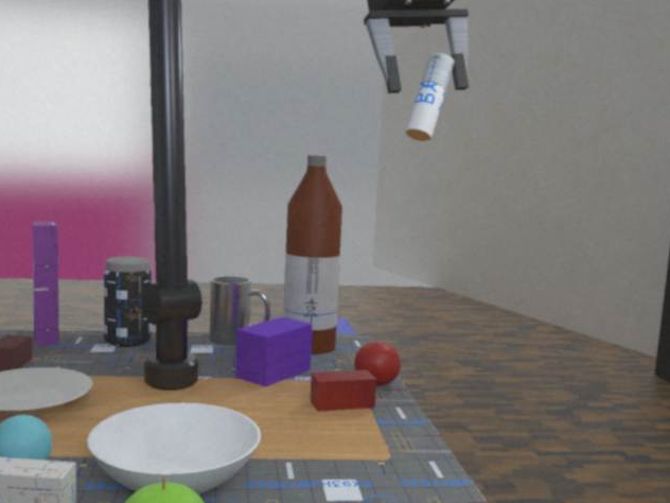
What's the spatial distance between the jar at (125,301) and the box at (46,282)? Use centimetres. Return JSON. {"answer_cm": 12.6}
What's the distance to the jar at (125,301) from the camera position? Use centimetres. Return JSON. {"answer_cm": 106.7}
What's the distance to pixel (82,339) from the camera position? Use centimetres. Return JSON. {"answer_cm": 111.3}
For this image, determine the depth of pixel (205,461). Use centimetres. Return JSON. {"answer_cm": 70.3}
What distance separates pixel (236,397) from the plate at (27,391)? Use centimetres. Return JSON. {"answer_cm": 26.6}
